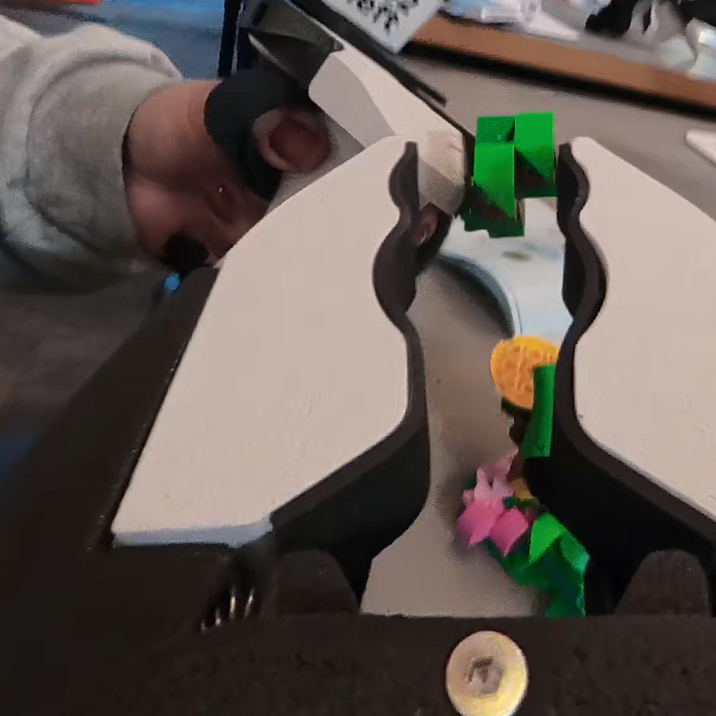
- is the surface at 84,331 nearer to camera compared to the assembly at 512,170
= No.
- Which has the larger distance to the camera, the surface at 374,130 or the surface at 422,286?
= surface at 422,286
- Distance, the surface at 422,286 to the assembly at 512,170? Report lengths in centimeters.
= 21.4
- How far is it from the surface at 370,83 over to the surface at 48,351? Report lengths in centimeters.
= 125.1
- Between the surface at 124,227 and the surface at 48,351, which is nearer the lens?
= surface at 124,227
